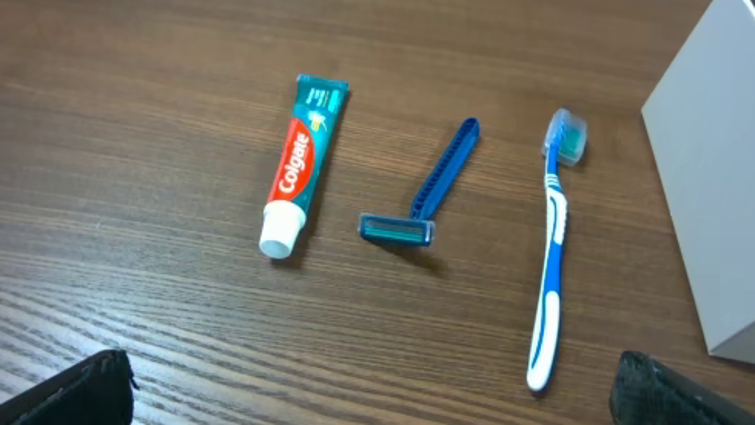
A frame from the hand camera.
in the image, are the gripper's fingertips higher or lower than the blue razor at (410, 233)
The gripper's fingertips are lower in the image.
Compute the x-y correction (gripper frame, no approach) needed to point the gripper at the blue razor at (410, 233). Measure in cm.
Shift 2 cm right and 6 cm down.
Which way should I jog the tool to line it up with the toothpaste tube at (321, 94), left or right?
Left for the toothpaste tube at (321, 94).
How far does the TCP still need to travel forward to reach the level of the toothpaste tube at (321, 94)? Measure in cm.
Approximately 25 cm.
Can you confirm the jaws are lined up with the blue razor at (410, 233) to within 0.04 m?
no
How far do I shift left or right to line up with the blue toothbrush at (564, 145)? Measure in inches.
For the blue toothbrush at (564, 145): 5 in right.
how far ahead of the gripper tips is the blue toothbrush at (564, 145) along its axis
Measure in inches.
Approx. 9 in.
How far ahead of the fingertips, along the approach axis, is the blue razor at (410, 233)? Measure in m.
Around 0.15 m forward.
